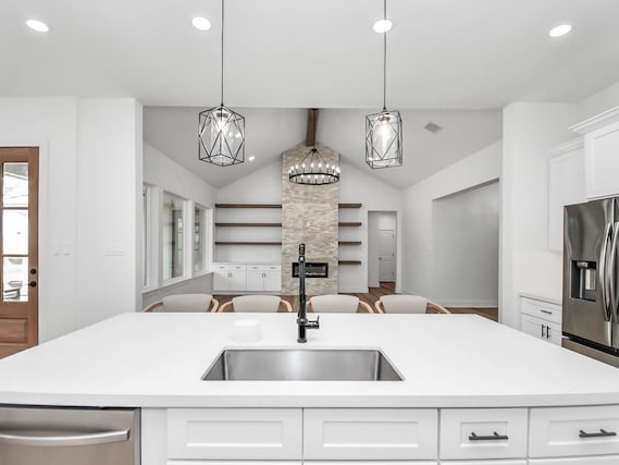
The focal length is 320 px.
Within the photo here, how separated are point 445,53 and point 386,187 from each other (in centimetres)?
604

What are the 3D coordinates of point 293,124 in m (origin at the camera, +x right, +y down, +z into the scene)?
(-0.33, -2.10, 6.19)

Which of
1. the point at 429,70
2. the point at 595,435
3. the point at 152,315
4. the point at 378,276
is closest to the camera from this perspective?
the point at 595,435

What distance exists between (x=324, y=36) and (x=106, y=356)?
2.31m

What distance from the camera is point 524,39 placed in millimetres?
2294

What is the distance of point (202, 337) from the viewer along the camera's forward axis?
60.9 inches

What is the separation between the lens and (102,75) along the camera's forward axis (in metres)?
2.67

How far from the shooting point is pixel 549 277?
3.21 m

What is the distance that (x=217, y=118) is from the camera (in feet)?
6.06

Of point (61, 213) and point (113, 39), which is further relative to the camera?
point (61, 213)

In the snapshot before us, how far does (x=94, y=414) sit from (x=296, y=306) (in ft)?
17.9

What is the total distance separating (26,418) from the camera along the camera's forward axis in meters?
0.94

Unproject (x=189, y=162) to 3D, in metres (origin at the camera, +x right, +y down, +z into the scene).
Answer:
(-2.06, -1.19, 5.38)

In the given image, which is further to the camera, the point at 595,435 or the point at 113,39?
the point at 113,39

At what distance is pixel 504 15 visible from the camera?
2.07m

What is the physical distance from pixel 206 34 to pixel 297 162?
541cm

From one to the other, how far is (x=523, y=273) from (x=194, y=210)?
17.5ft

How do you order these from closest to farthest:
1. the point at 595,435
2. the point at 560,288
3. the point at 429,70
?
the point at 595,435 → the point at 429,70 → the point at 560,288

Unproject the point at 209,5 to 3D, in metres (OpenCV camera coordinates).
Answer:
(-0.63, -1.41, 1.97)

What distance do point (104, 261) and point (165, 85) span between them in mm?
1778

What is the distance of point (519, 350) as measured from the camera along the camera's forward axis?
4.63ft

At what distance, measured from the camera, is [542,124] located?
10.7ft

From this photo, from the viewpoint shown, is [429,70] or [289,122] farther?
[289,122]
